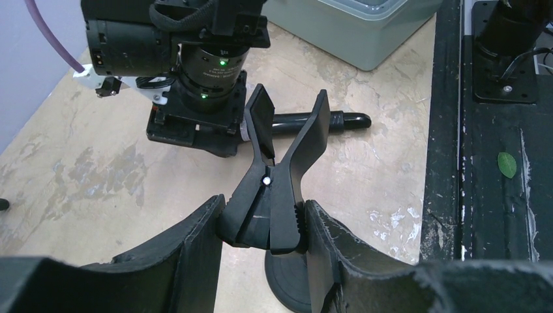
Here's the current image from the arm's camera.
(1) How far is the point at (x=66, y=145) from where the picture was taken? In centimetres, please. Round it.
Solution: Roughly 49 centimetres.
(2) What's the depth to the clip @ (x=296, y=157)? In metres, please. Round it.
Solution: 0.14 metres or so.
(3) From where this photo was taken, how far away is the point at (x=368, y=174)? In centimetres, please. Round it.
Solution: Depth: 36 centimetres.
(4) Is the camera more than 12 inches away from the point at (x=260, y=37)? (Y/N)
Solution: N
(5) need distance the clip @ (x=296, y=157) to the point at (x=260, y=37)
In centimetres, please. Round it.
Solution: Straight line: 13 centimetres.
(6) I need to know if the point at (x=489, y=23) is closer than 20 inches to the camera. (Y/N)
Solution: Y
